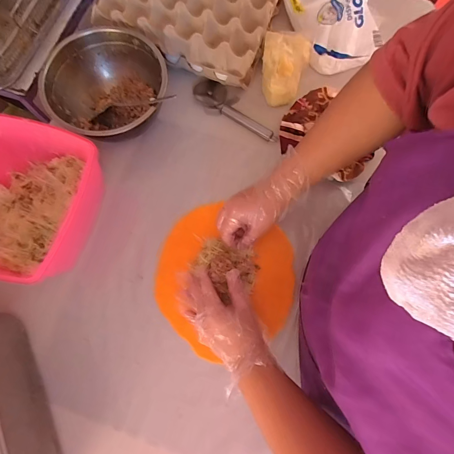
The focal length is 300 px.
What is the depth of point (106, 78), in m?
0.468
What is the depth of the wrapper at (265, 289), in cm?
47.1
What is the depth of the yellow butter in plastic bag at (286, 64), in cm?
54.5
